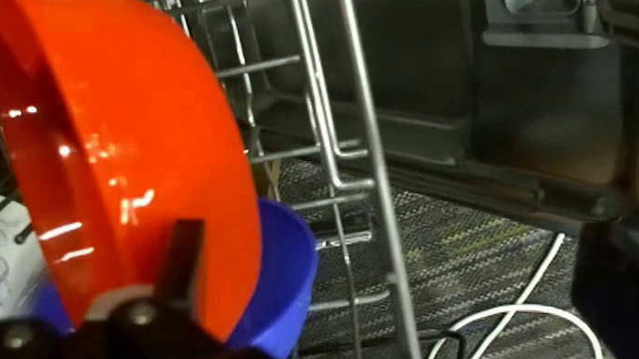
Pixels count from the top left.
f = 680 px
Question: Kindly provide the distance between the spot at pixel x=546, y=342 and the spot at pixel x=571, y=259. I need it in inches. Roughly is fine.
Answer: The spot at pixel x=546, y=342 and the spot at pixel x=571, y=259 sit about 7 inches from each other.

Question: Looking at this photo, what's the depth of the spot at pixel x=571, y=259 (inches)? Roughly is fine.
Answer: Looking through the camera, the spot at pixel x=571, y=259 is about 42 inches away.

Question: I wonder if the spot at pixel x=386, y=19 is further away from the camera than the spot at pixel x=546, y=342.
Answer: Nope.

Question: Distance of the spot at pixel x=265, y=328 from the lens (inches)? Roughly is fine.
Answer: The distance between the lens and the spot at pixel x=265, y=328 is 11 inches.

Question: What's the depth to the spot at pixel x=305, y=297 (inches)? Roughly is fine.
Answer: From the lens, the spot at pixel x=305, y=297 is about 12 inches away.

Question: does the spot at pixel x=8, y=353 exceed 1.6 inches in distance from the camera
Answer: Yep.

